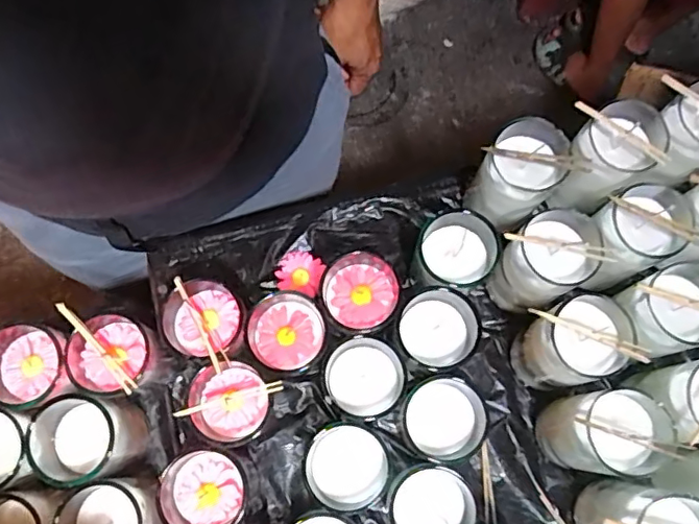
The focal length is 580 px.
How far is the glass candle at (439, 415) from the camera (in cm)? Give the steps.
Edge pixels: (402, 420), (487, 420)
Actual size ≈ 7.7 cm
Apparent size = 487 - 402 = 85 px
Depth = focal length × actual size / apparent size = 580 × 7.7 / 85 = 52.5 cm
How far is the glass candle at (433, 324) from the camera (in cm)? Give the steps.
Edge pixels: (397, 329), (479, 329)
Actual size ≈ 7.6 cm
Apparent size = 479 - 397 = 82 px
Depth = focal length × actual size / apparent size = 580 × 7.6 / 82 = 53.8 cm
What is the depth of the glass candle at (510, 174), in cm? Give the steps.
Edge pixels: (553, 124), (481, 217)
Actual size ≈ 10.8 cm
Apparent size = √((553 - 481)² + (217 - 124)²) = 118 px
Depth = focal length × actual size / apparent size = 580 × 10.8 / 118 = 53.1 cm
